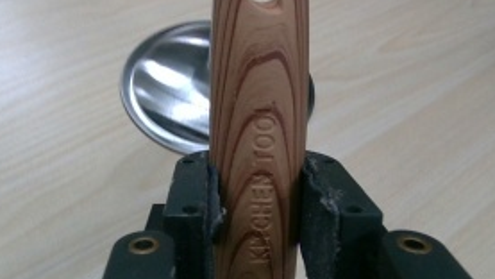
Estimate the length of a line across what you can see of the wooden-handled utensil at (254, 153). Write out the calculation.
True size ~ 2.4 cm
Edge pixels: (209, 153), (304, 155)
Apparent size = sqrt((304 - 209)**2 + (155 - 153)**2) = 95 px
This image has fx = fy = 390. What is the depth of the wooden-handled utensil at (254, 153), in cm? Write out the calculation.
Distance from the camera = focal length * true size / apparent size = 390 * 2.4 / 95 = 9.9 cm
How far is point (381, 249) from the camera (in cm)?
7.2
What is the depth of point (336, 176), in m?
0.094
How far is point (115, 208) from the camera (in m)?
0.232
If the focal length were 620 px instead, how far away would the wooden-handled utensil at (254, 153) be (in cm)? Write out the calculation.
Distance from the camera = focal length * true size / apparent size = 620 * 2.4 / 95 = 15.7 cm
